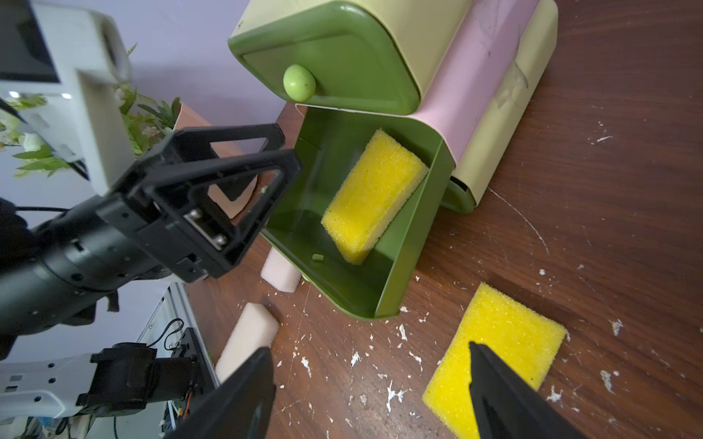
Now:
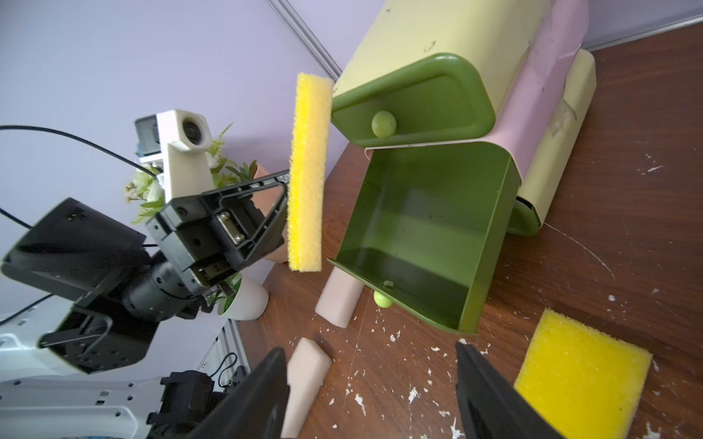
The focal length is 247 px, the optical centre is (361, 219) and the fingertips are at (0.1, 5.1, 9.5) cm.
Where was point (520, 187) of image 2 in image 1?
[454, 168]
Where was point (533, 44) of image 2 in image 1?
out of view
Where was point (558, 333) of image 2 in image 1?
[489, 307]
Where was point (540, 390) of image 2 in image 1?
[467, 360]
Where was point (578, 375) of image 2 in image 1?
[501, 347]
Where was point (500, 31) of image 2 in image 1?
out of view
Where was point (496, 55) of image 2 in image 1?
[423, 7]
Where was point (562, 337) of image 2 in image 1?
[492, 312]
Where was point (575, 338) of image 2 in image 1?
[503, 312]
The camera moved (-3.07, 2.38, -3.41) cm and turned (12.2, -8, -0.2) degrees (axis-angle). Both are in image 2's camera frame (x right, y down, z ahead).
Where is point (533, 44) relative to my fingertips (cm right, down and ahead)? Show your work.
In image 1: out of view, so can't triangulate
Estimated depth ≈ 20.6 cm
Right of the camera ≈ 14.4 cm
Down from the camera ≈ -13.8 cm
From the fingertips = (right, down, depth) − fingertips = (14.4, -13.8, 20.6) − (0.1, 5.1, 9.5) = (14.3, -18.9, 11.1) cm
Would the fingertips close on that exact spot? no
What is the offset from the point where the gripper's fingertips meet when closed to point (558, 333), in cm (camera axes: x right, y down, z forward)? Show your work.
In image 1: (489, 307)
Lens distortion: small
With the camera's turn undone = (489, 307) rotated by (-12.2, 8, 0.2) degrees = (555, 385)
Parallax in y = 385 − 333 = 52 px
Pixels from centre = 385 − 219 = 166 px
Depth = (focal length × move down − pixels from centre × move ahead) / parallax = (247 × 2.38 − 166 × (-3.41)) / 52 = (587.86 − (-566.06)) / 52 = 1153.92 / 52 = 22.2 cm
Right of the camera ≈ 17.7 cm
Down from the camera ≈ 9.6 cm
From the fingertips = (right, down, depth) − fingertips = (17.7, 9.6, 22.2) − (0.1, 5.1, 9.5) = (17.6, 4.5, 12.7) cm
Would the fingertips close on that exact spot? no
